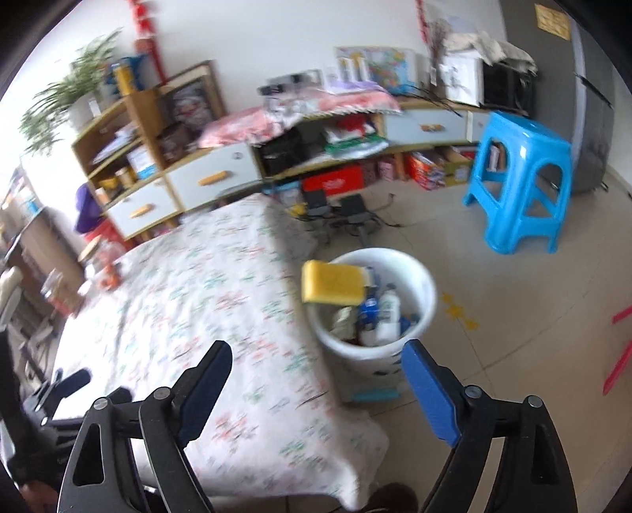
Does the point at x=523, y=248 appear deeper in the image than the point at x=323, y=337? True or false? True.
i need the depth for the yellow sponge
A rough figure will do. 35 centimetres.
